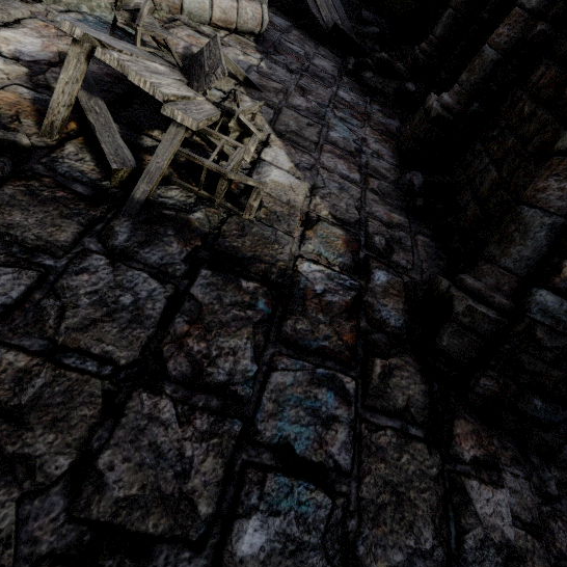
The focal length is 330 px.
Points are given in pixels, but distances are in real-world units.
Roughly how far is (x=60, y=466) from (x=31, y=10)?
6394 millimetres

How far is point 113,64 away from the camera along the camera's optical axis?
3.17m

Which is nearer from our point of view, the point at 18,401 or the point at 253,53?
the point at 18,401

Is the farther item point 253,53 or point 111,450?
point 253,53

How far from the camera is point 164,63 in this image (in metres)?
5.08

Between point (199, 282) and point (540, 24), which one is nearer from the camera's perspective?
point (199, 282)

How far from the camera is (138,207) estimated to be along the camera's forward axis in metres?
3.38

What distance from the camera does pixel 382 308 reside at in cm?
401

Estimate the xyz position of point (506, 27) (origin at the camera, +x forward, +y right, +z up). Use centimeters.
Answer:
(532, 383, 439)

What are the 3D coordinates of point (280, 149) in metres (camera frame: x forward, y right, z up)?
(5.37, -0.03, 2.23)

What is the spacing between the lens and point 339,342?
11.3ft

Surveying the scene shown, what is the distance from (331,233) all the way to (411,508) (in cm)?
310

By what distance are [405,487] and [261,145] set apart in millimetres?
4744

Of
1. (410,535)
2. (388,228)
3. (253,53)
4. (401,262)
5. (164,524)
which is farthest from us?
(253,53)

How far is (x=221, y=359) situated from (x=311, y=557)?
149 centimetres

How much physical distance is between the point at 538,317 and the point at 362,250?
2.11m

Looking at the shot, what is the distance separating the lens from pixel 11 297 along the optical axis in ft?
8.41

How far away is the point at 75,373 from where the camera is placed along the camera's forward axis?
2.44 m

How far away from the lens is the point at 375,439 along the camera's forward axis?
2984mm

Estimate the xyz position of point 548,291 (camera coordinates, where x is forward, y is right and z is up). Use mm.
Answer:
(3163, 2600, -71)

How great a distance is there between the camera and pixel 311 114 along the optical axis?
21.9ft

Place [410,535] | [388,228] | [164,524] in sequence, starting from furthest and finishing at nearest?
[388,228] > [410,535] > [164,524]

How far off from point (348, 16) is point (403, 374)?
539 inches
